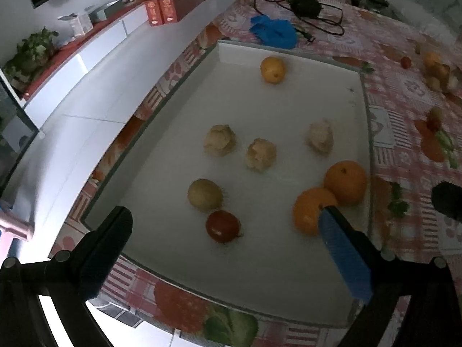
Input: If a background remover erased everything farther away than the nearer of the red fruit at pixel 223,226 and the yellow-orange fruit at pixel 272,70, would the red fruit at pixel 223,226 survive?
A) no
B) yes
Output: B) yes
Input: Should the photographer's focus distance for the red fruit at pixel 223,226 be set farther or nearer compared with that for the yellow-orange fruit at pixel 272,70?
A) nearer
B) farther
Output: A) nearer
